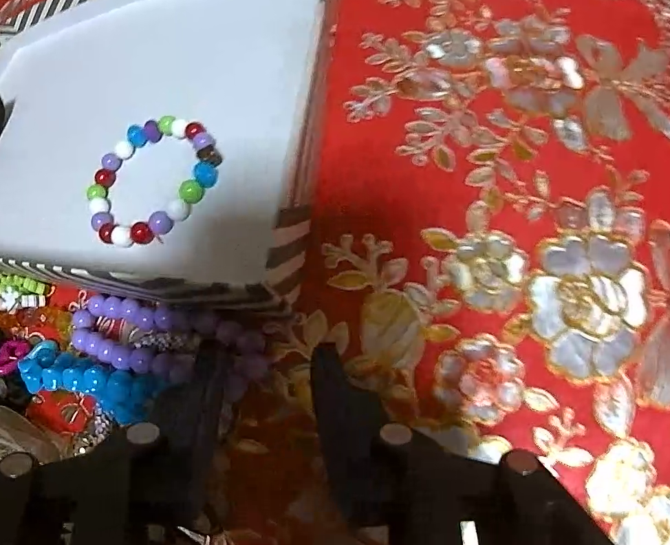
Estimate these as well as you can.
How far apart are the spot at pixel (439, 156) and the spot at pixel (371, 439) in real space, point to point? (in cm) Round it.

Around 11 cm, point to point.

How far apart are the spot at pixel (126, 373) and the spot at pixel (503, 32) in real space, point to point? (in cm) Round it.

Around 22 cm, point to point.

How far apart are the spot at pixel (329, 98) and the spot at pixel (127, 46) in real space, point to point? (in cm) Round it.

Around 16 cm, point to point.

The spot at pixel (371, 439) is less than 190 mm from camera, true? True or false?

True.

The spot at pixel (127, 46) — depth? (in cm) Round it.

Approximately 22 cm.

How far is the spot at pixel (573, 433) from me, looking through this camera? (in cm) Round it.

Somewhere near 11 cm.

